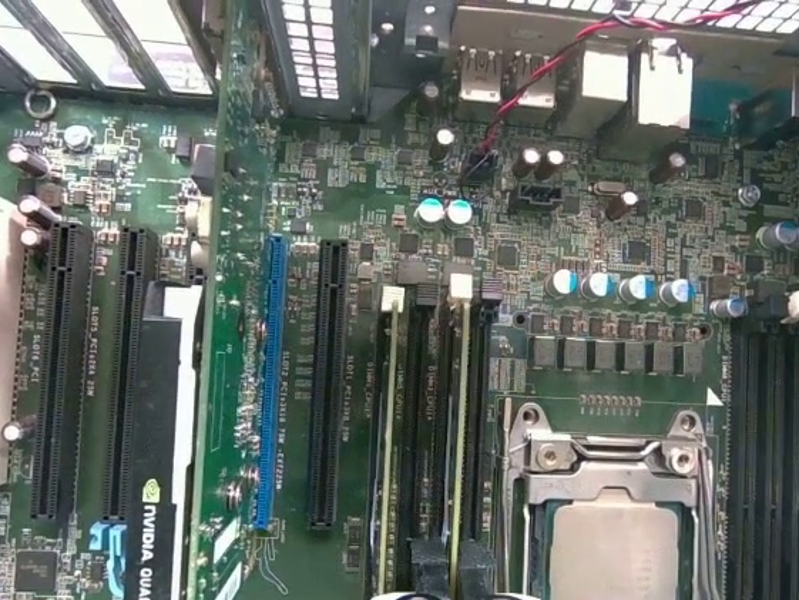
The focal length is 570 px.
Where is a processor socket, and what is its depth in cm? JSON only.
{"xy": [615, 542], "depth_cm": 18.4}
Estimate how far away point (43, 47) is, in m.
0.155
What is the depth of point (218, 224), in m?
0.114
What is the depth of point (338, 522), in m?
0.183
